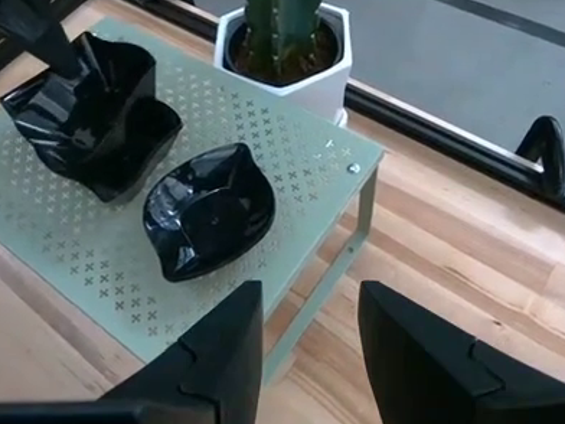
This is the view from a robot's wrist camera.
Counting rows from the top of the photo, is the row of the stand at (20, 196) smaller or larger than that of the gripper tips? Smaller
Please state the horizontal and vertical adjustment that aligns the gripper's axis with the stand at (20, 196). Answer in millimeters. Left by 214 mm, then down by 61 mm
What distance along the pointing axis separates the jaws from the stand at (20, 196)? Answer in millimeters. Approximately 261 mm
